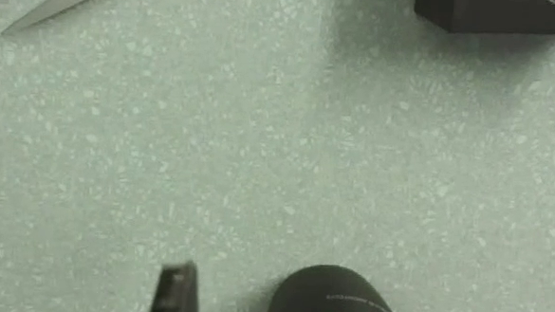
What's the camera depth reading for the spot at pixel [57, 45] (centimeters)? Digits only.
39.0
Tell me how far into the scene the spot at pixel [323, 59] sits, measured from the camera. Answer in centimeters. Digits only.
39.7
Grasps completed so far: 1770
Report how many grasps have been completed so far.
So far, 1770 grasps have been completed.
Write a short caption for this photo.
Dark objects and a pointed metallic tip at the edges of a pale speckled surface.
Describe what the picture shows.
A pale, greenish-grey speckled surface is mostly bare, with a pointed metallic object at the top left, a dark angular object at the top right, and a rounded black object with faint lettering beside a blurry dark shape at the bottom.
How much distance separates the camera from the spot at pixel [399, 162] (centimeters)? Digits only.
41.7
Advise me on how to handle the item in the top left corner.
Keep clear of its pointed end, which could be sharp, and pick it up from the other end if you can.
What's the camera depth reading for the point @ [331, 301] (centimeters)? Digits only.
37.2
